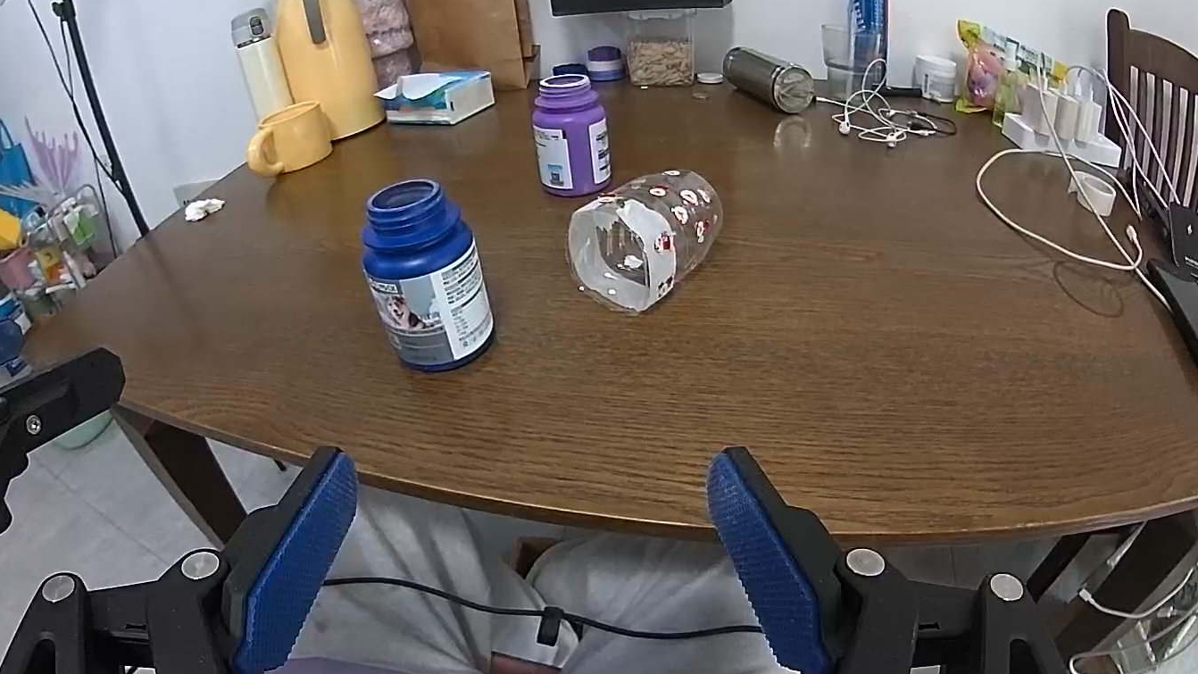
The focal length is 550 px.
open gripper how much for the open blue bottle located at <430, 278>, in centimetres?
6.1 centimetres
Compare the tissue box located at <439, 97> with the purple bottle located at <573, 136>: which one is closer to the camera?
the purple bottle
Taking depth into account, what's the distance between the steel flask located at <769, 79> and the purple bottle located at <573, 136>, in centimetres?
33.7 centimetres
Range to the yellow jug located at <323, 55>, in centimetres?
68.6 centimetres
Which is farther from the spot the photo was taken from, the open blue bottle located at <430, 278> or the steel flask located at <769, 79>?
the steel flask
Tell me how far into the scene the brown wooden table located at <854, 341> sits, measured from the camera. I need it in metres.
0.278 metres
